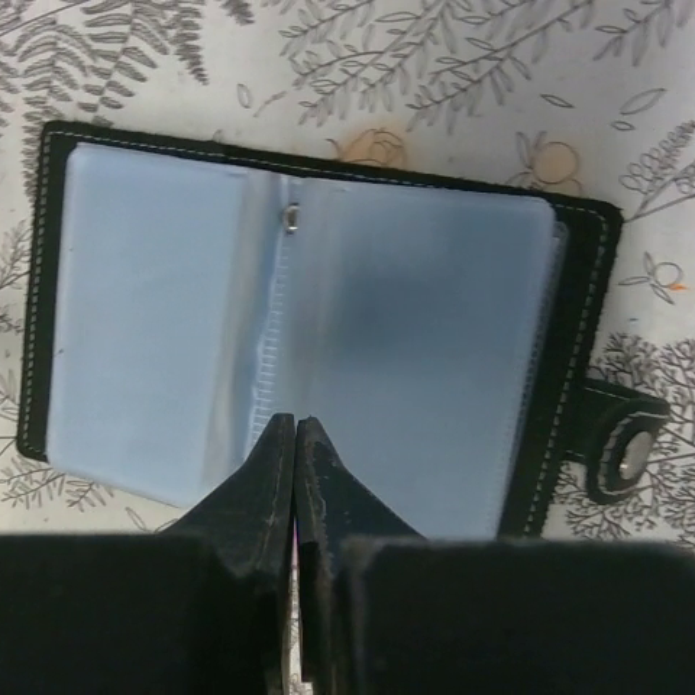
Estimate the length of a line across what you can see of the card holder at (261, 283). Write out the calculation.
Actual size ≈ 16.2 cm
Edge pixels: (30, 300), (598, 382)
Size in the image = √((598 − 30)² + (382 − 300)²) = 574 px
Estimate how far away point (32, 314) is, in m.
0.194
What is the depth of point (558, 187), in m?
0.148
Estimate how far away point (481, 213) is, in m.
0.143
